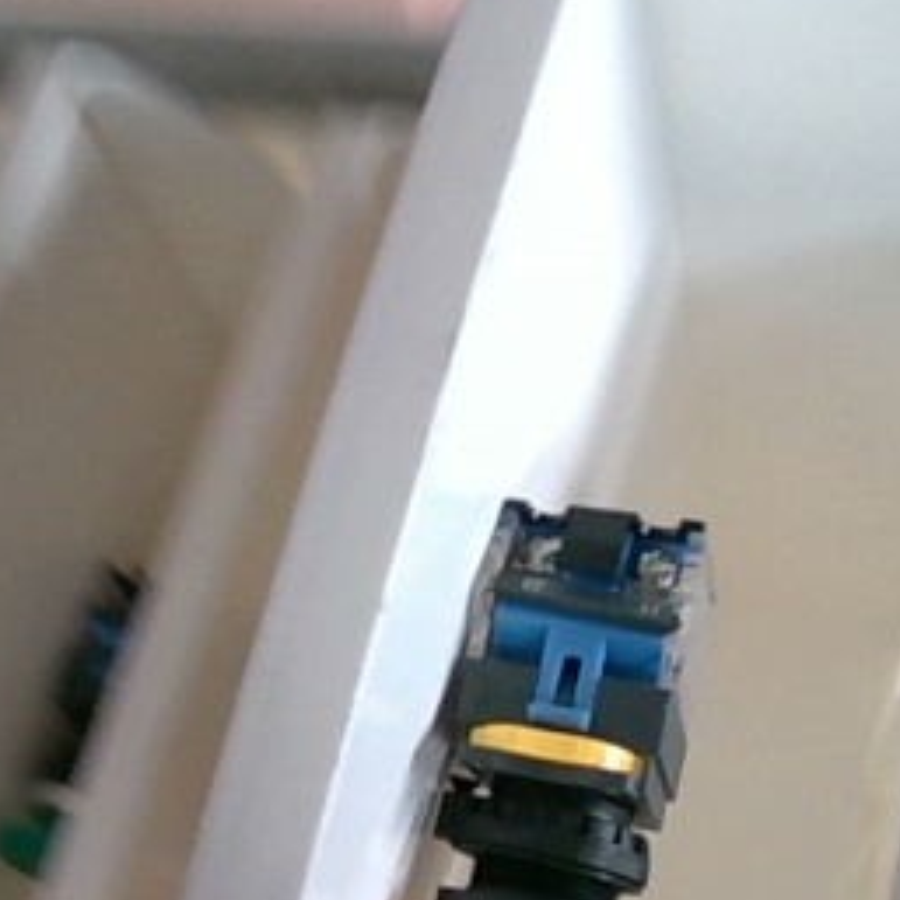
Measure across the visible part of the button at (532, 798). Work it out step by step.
Physical span ≈ 3.2 cm
Edge pixels: (435, 788), (662, 813)
Span in the image = √((662 - 435)² + (813 - 788)²) = 228 px
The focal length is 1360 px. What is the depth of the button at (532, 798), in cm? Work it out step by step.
Depth = focal length × physical span / span in the image = 1360 × 3.2 / 228 = 19.1 cm
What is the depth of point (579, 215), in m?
0.21
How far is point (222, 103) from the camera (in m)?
0.29
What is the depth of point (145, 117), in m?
0.28
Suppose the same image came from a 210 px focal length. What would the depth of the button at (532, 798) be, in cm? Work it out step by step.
Depth = focal length × physical span / span in the image = 210 × 3.2 / 228 = 2.9 cm
